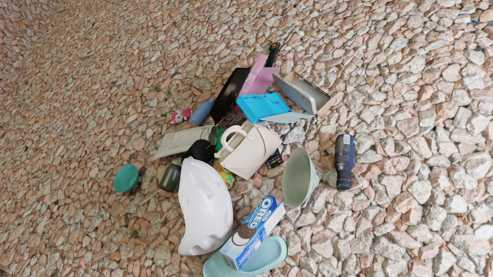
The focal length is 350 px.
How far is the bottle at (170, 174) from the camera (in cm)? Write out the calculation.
Endpoints: (179, 160), (165, 191)
Real span ≈ 12.3 cm
Span in the image = √((179 − 165)² + (191 − 160)²) = 34 px
Depth = focal length × real span ÷ span in the image = 350 × 12.3 ÷ 34 = 126.6 cm
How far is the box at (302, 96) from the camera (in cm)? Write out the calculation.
Endpoints: (272, 73), (326, 111)
Real span ≈ 22.0 cm
Span in the image = √((326 − 272)² + (111 − 73)²) = 66 px
Depth = focal length × real span ÷ span in the image = 350 × 22.0 ÷ 66 = 116.7 cm
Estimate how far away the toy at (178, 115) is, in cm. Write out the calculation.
Endpoints: (169, 121), (191, 115)
Real span ≈ 9.3 cm
Span in the image = √((191 − 169)² + (121 − 115)²) = 23 px
Depth = focal length × real span ÷ span in the image = 350 × 9.3 ÷ 23 = 141.5 cm
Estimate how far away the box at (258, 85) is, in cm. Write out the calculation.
Endpoints: (266, 56), (233, 114)
Real span ≈ 24.0 cm
Span in the image = √((266 − 233)² + (114 − 56)²) = 67 px
Depth = focal length × real span ÷ span in the image = 350 × 24.0 ÷ 67 = 125.4 cm
